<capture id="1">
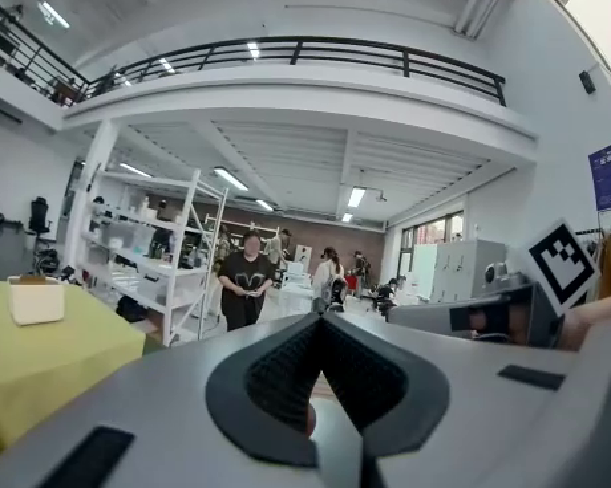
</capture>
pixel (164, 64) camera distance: 6.8 feet
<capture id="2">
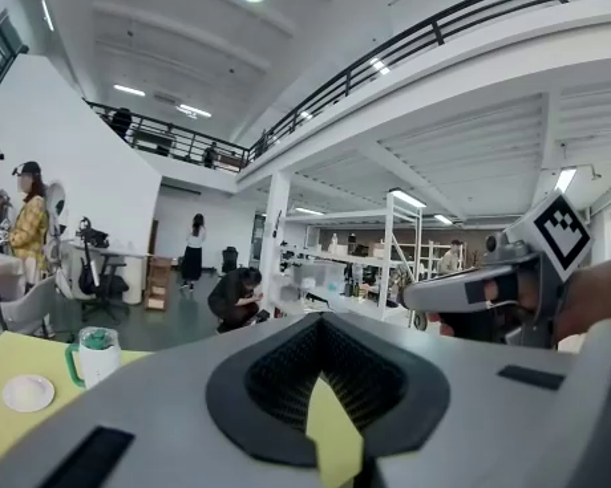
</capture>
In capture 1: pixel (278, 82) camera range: 5.0 feet
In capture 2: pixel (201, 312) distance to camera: 9.8 feet
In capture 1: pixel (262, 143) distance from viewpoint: 9.4 feet
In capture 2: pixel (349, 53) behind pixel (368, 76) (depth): 5.4 feet
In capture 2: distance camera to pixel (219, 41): 11.6 feet
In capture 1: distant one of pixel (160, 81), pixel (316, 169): pixel (316, 169)
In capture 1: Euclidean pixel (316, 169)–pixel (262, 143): 3.6 feet
